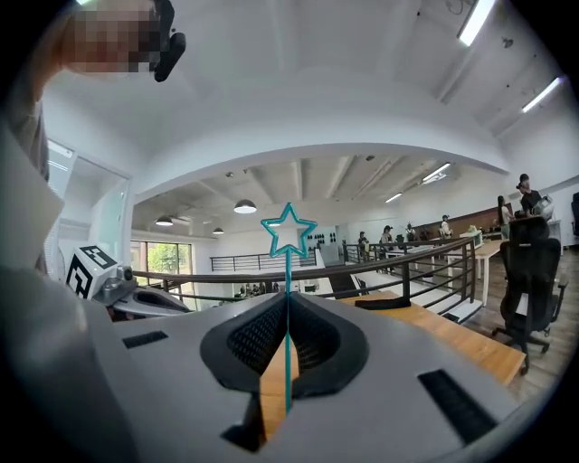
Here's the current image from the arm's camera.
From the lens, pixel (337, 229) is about 6840 mm away.
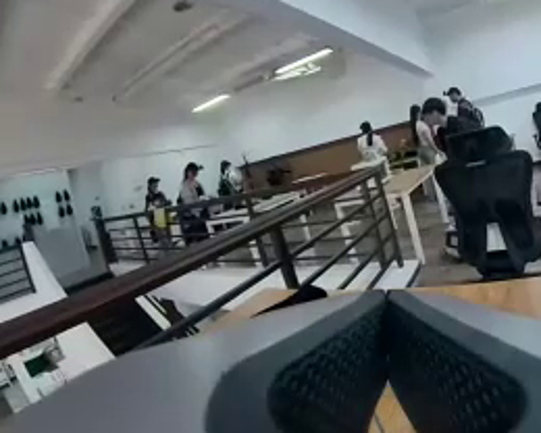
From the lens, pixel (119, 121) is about 6557 mm away.
